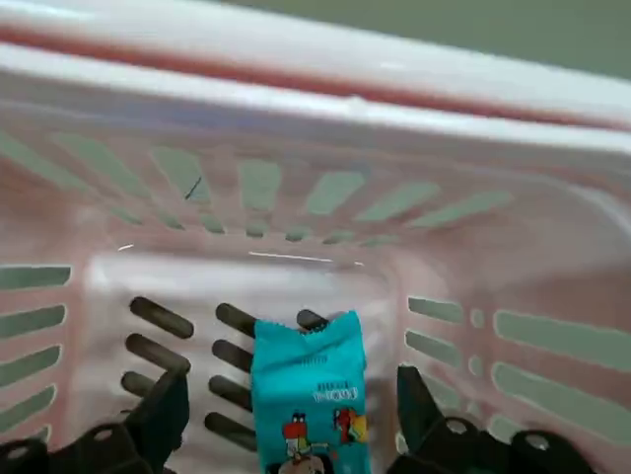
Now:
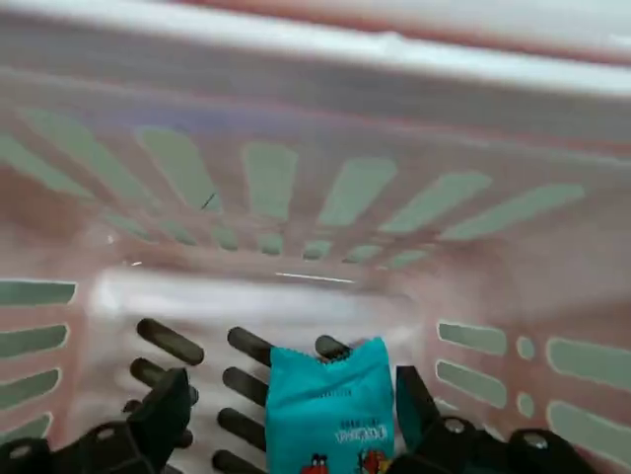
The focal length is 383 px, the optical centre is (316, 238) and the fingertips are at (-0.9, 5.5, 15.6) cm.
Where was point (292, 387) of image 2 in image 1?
[274, 356]
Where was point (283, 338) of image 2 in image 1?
[266, 311]
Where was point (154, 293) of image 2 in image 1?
[145, 273]
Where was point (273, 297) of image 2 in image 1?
[258, 275]
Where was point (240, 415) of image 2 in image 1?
[228, 381]
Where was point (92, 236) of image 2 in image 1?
[85, 223]
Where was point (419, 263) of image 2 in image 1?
[390, 245]
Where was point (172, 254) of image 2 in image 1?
[161, 236]
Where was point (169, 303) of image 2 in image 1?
[159, 282]
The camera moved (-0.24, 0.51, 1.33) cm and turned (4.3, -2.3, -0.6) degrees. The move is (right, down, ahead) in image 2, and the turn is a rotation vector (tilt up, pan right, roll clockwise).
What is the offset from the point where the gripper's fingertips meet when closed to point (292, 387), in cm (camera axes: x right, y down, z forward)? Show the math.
Match in image 1: (274, 356)
Lens distortion: small
Without the rotation = (274, 356) rotated by (-4.3, 2.3, 0.6) degrees = (287, 387)
Disparity in x = 287 - 292 = -5 px, too small to triangulate
Estimated depth ~ 15.5 cm
Right of the camera = (x - centre x) * depth / focal length = (292 - 316) * 15.5 / 383 = -1.0 cm
Down from the camera = (y - centre y) * depth / focal length = (387 - 238) * 15.5 / 383 = 6.0 cm
Offset = (right, down, depth) - fingertips = (-1.0, 6.0, 15.5) - (-0.9, 5.5, 15.6) = (-0.1, 0.5, -0.1) cm
Would closing now pinch that exact spot? yes
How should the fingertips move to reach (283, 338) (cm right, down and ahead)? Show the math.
Match in image 1: (266, 311)
Lens distortion: small
Without the rotation = (266, 311) rotated by (-4.3, 2.3, 0.6) degrees = (280, 340)
Disparity in x = 280 - 283 = -3 px, too small to triangulate
Estimated depth ~ 18.0 cm
Right of the camera = (x - centre x) * depth / focal length = (283 - 316) * 18.0 / 383 = -1.6 cm
Down from the camera = (y - centre y) * depth / focal length = (338 - 238) * 18.0 / 383 = 4.7 cm
Offset = (right, down, depth) - fingertips = (-1.6, 4.7, 18.0) - (-0.9, 5.5, 15.6) = (-0.7, -0.8, 2.4) cm
Would closing now pinch that exact spot? no
